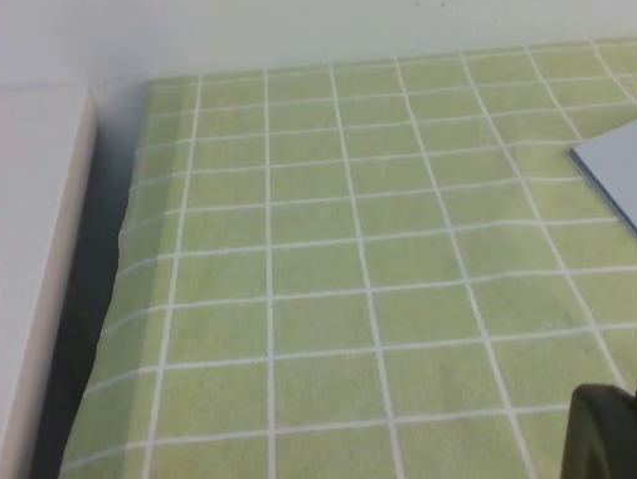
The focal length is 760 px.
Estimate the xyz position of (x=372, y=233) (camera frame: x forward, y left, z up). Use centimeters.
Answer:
(42.8, -3.0, 0.3)

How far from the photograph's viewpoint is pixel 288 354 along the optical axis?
0.357 metres

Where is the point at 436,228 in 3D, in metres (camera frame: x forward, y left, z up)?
(0.428, -0.066, 0.006)

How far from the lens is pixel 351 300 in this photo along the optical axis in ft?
1.261

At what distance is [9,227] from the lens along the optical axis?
0.464 m

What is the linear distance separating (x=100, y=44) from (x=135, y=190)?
0.553 feet

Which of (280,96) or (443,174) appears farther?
(280,96)

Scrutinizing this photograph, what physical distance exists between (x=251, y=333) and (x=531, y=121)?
0.264 meters

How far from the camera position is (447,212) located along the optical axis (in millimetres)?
440

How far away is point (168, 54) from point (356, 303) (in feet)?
1.027

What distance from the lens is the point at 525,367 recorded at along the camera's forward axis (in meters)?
0.342

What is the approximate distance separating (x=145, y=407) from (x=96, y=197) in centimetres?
35.0

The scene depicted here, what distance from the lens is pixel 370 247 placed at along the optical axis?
41.8 centimetres

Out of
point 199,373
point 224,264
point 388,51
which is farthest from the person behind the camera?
point 388,51

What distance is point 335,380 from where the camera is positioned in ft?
1.124

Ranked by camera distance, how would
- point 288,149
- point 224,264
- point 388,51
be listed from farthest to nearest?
point 388,51, point 288,149, point 224,264

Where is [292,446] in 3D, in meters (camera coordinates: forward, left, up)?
(0.315, 0.011, -0.086)

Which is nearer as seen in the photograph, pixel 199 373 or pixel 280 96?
pixel 199 373

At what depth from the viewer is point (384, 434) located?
0.317m

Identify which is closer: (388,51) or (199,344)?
(199,344)

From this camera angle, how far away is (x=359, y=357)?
0.353 metres

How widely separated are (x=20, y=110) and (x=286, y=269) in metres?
0.298

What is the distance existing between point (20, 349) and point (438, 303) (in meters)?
0.209
